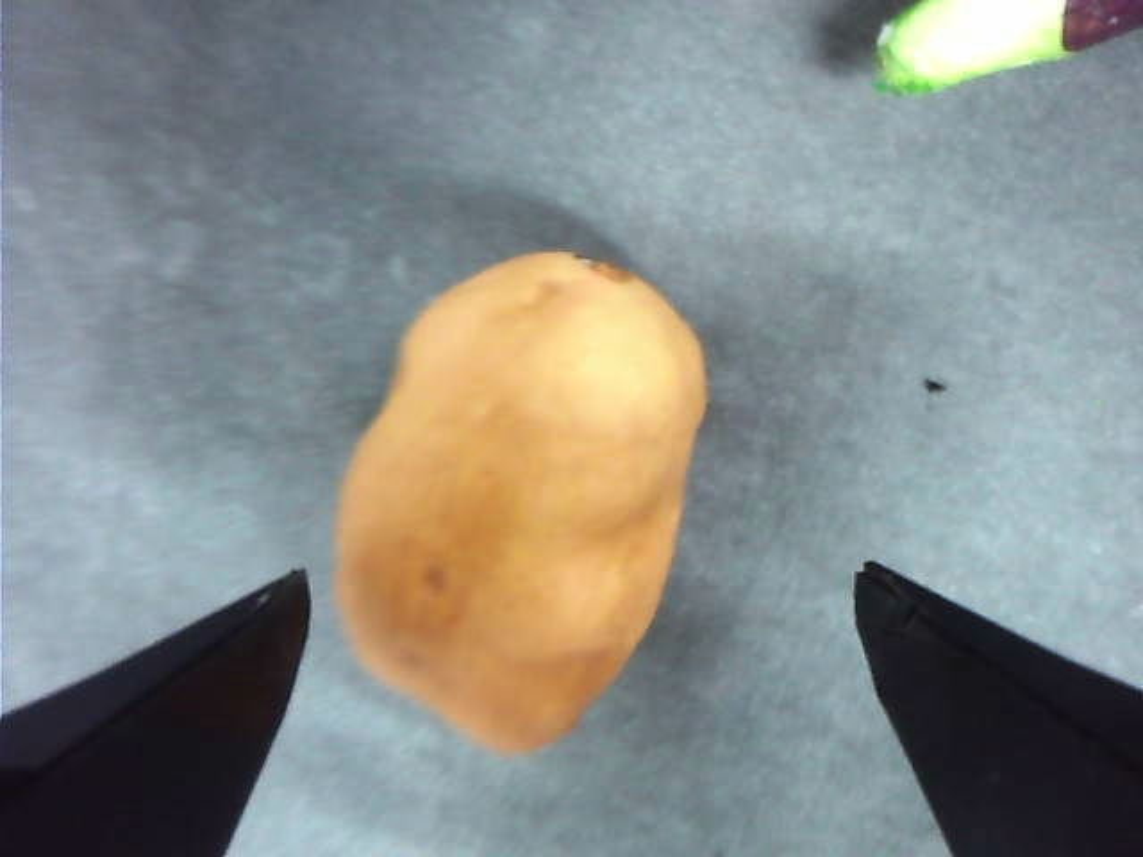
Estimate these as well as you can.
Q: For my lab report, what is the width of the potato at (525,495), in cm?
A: 6.2 centimeters
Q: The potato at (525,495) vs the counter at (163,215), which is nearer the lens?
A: The potato
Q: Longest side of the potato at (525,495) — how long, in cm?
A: 8.7 centimeters
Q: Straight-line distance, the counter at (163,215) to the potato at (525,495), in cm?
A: 13.3 centimeters
